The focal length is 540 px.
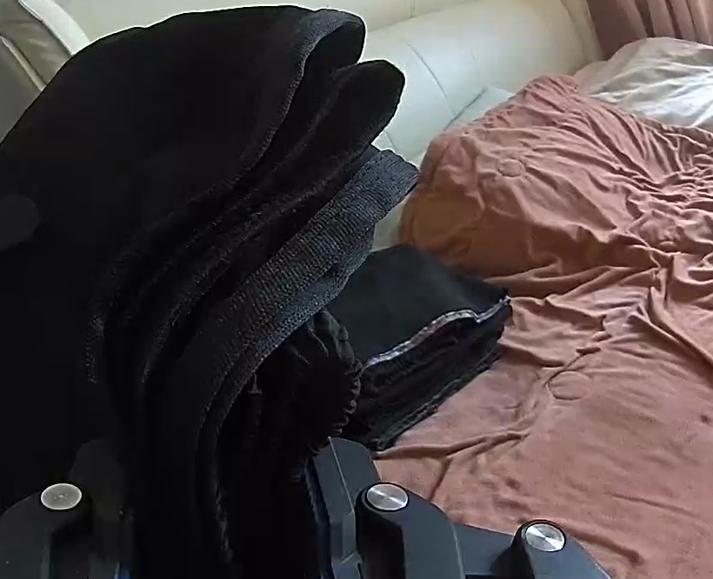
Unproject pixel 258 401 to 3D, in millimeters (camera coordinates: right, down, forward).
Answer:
(-14, 17, 80)

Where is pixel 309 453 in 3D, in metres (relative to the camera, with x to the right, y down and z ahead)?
(-0.007, 0.026, 0.085)

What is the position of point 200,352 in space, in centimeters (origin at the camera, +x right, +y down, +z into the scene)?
(-2.2, 0.9, 7.5)

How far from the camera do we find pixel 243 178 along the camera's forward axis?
84mm

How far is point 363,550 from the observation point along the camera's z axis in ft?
0.235

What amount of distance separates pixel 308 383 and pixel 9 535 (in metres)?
0.050

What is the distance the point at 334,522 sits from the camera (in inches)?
2.85

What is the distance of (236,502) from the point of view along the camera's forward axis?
3.23 inches

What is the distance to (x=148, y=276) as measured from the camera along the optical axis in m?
0.080

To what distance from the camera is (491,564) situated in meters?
0.069

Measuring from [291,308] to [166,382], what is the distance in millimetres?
22

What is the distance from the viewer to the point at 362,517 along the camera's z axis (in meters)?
0.074

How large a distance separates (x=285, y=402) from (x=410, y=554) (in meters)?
0.031

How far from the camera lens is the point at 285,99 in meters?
0.085

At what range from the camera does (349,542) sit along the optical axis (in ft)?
0.231
